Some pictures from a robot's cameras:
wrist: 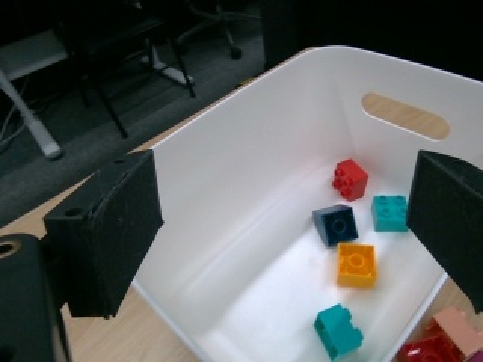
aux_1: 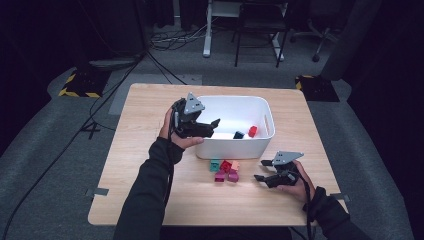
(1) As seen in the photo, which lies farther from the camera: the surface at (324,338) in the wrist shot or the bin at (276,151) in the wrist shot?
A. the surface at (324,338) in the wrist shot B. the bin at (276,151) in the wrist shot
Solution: B. the bin at (276,151) in the wrist shot
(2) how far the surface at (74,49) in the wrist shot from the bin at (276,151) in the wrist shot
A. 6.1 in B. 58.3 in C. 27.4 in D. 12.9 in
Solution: B. 58.3 in
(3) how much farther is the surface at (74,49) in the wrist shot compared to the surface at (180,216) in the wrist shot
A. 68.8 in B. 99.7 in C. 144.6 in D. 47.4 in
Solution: D. 47.4 in
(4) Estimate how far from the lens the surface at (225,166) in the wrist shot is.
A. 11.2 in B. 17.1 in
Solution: A. 11.2 in
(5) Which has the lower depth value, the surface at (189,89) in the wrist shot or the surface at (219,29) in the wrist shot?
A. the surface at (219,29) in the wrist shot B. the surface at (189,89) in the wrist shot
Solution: B. the surface at (189,89) in the wrist shot
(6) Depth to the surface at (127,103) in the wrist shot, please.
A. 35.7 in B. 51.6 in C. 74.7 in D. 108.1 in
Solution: C. 74.7 in
